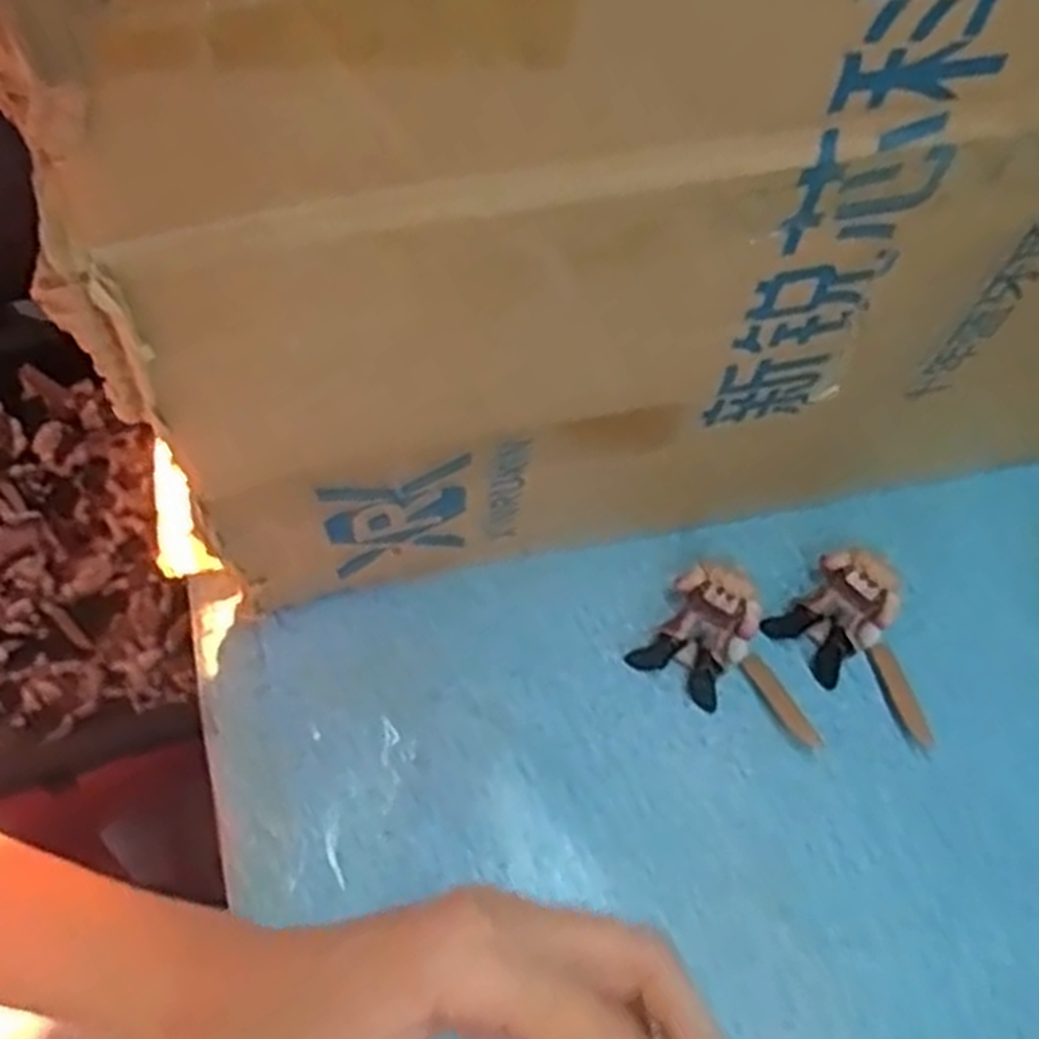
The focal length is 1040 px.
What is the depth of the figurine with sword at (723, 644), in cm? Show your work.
Endpoints: (650, 640), (821, 745)
Physical span ≈ 7.9 cm
Span in pixels = √((821 − 650)² + (745 − 640)²) = 201 px
Depth = focal length × physical span / span in pixels = 1040 × 7.9 / 201 = 40.9 cm
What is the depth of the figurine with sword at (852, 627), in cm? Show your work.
Endpoints: (781, 612), (931, 748)
Physical span ≈ 8.1 cm
Span in pixels = √((931 − 781)² + (748 − 612)²) = 202 px
Depth = focal length × physical span / span in pixels = 1040 × 8.1 / 202 = 41.7 cm
